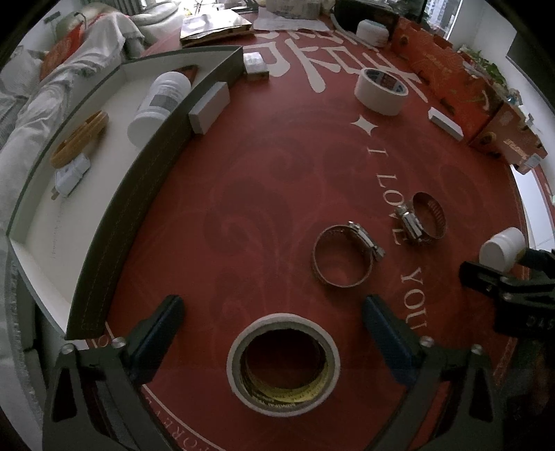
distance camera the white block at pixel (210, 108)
around 14.3 centimeters
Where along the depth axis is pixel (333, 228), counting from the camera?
around 12.4 centimeters
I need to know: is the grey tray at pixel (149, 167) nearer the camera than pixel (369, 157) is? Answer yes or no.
yes
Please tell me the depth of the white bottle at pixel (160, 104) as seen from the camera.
around 11.8 centimeters
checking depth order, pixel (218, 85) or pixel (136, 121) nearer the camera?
pixel (136, 121)
